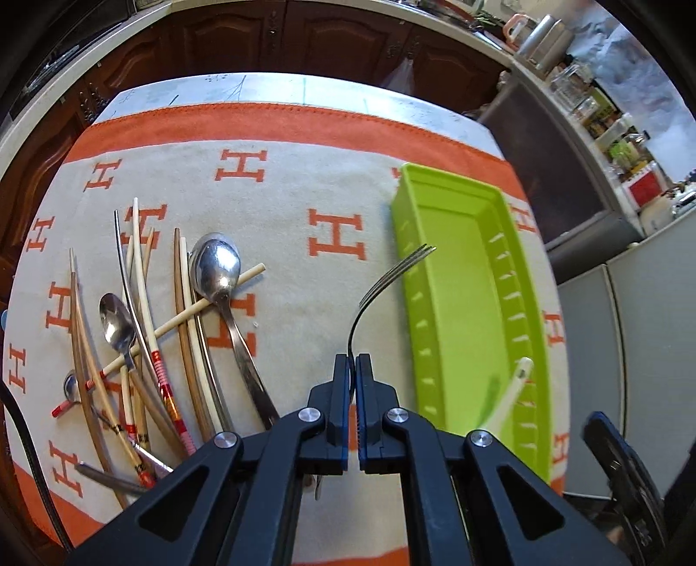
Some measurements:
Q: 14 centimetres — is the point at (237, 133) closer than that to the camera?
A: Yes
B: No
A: B
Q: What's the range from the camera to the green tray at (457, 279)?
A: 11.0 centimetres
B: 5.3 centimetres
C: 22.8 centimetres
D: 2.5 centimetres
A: C
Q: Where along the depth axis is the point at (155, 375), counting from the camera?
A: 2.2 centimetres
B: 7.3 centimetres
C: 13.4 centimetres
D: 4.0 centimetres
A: C
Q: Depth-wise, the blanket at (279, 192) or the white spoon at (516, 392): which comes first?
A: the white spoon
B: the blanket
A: A
